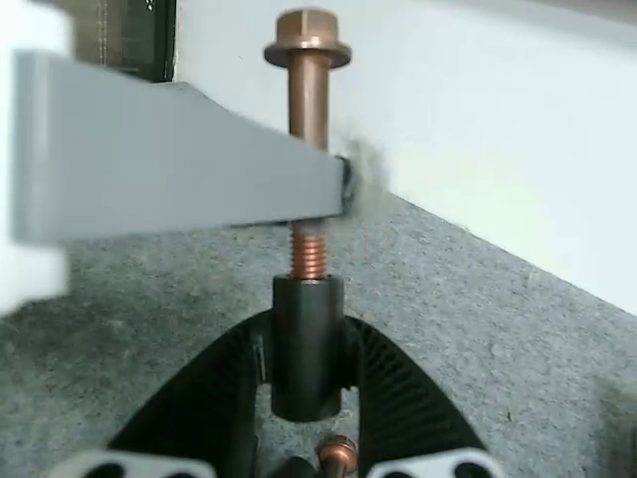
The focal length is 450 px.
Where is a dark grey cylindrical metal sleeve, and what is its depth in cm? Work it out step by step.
Pixel: (309, 306)
Endpoints: (305, 421), (308, 280)
Apparent size = √((308 - 305)² + (421 - 280)²) = 141 px
Real size ≈ 3.7 cm
Depth = focal length × real size / apparent size = 450 × 3.7 / 141 = 11.8 cm
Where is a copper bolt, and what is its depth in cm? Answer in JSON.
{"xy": [306, 49], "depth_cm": 11.2}
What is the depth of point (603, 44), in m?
0.370
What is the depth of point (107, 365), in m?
0.250
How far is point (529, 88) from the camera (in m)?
0.414
